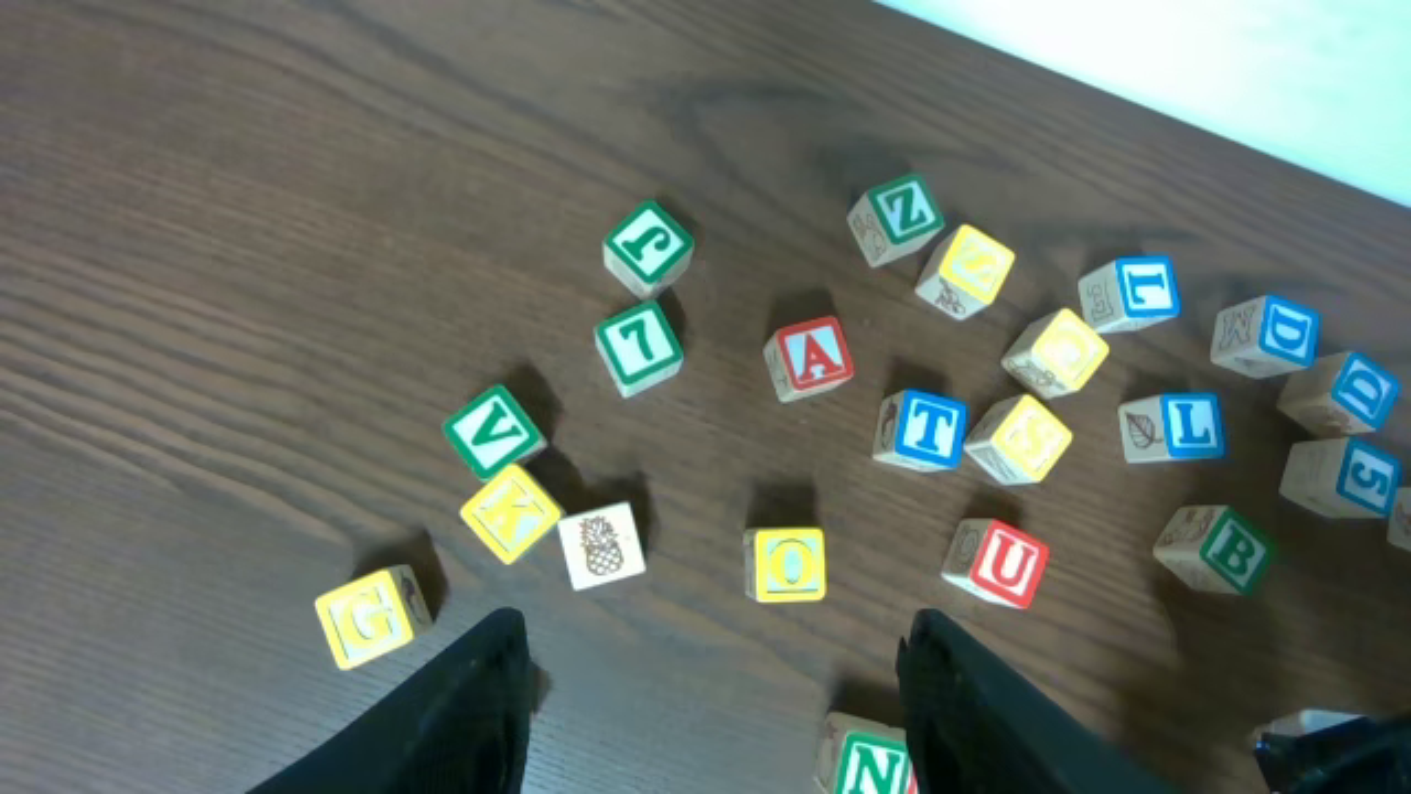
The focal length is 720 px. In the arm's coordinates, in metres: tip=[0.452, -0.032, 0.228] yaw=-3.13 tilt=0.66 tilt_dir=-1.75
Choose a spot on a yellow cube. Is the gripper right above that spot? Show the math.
Yellow cube: at (785, 563)
Spot straight below the gripper: (634, 575)
Gap right in the image ~ 0.063 m
Gap up in the image ~ 0.005 m
Image right, in the arm's axes = (cos(yaw), sin(yaw)) = (cos(-3.13), sin(-3.13)) = (-1.000, -0.012)
Image up, in the arm's axes = (-sin(yaw), cos(yaw)) = (0.012, -1.000)
Move = gap right * image right + gap up * image up = 0.063 * (-1.000, -0.012) + 0.005 * (0.012, -1.000) = (-0.063, -0.006) m
Target = tip + move = (0.452, -0.032) + (-0.063, -0.006) = (0.389, -0.038) m
Length of the move = sqrt((-0.063)**2 + (-0.006)**2) = 0.063 m
Lined up (within 0.02 m)? 0.063 >= 0.02, so no
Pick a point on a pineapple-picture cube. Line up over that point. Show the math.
Pineapple-picture cube: at (600, 539)
Spot straight below the gripper: (634, 575)
Gap right in the image ~ -0.015 m
Gap up in the image ~ 0.014 m
Image right, in the arm's axes = (cos(yaw), sin(yaw)) = (cos(-3.13), sin(-3.13)) = (-1.000, -0.012)
Image up, in the arm's axes = (-sin(yaw), cos(yaw)) = (0.012, -1.000)
Move = gap right * image right + gap up * image up = -0.015 * (-1.000, -0.012) + 0.014 * (0.012, -1.000) = (0.015, -0.014) m
Target = tip + move = (0.452, -0.032) + (0.015, -0.014) = (0.467, -0.046) m
Length of the move = sqrt(0.015**2 + (-0.014)**2) = 0.021 m
Already lined up (within 0.02 m)? 0.021 >= 0.02, so no
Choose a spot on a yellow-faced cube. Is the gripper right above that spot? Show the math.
Yellow-faced cube: at (512, 514)
Spot straight below the gripper: (634, 575)
Gap right in the image ~ -0.051 m
Gap up in the image ~ 0.024 m
Image right, in the arm's axes = (cos(yaw), sin(yaw)) = (cos(-3.13), sin(-3.13)) = (-1.000, -0.012)
Image up, in the arm's axes = (-sin(yaw), cos(yaw)) = (0.012, -1.000)
Move = gap right * image right + gap up * image up = -0.051 * (-1.000, -0.012) + 0.024 * (0.012, -1.000) = (0.051, -0.023) m
Target = tip + move = (0.452, -0.032) + (0.051, -0.023) = (0.503, -0.055) m
Length of the move = sqrt(0.051**2 + (-0.023)**2) = 0.056 m
Lined up (within 0.02 m)? 0.056 >= 0.02, so no
